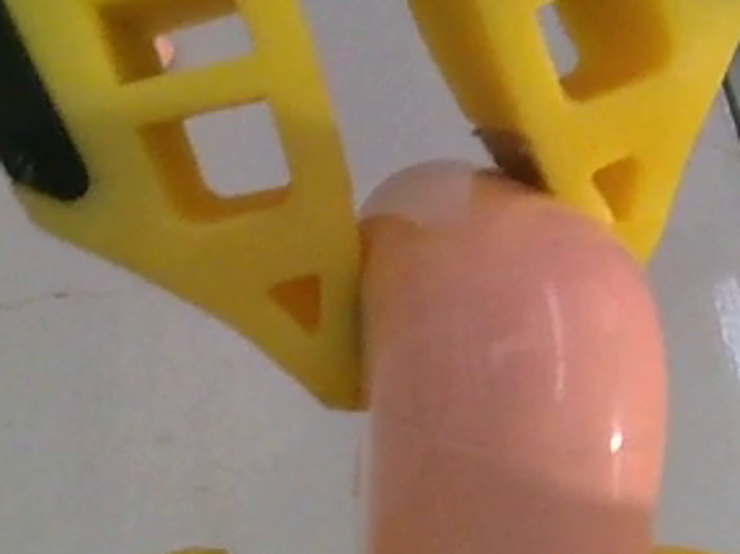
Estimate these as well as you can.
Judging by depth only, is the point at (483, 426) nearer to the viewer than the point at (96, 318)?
yes
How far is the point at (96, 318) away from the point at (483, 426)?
22.1 cm
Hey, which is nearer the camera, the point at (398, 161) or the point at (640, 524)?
the point at (640, 524)
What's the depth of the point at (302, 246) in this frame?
8.7 cm
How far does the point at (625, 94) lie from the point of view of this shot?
8.6 cm
